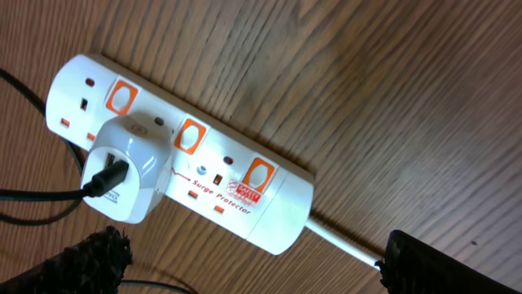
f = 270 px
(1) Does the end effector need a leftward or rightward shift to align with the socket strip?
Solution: left
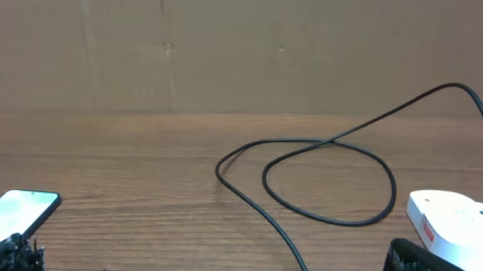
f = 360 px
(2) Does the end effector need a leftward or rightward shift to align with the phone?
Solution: left
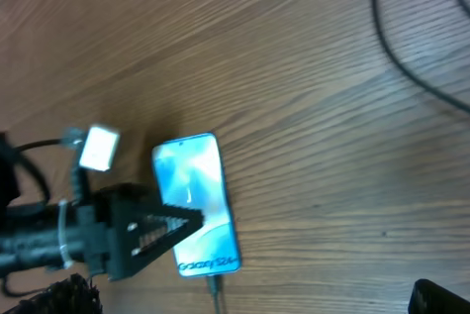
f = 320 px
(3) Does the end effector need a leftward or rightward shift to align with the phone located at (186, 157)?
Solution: left
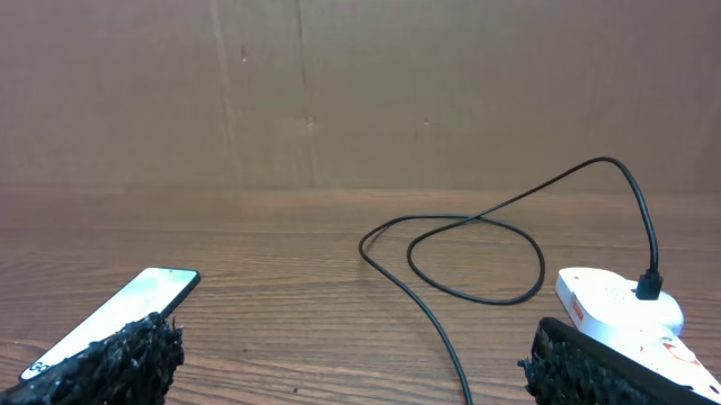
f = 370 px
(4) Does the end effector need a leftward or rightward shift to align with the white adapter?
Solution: right
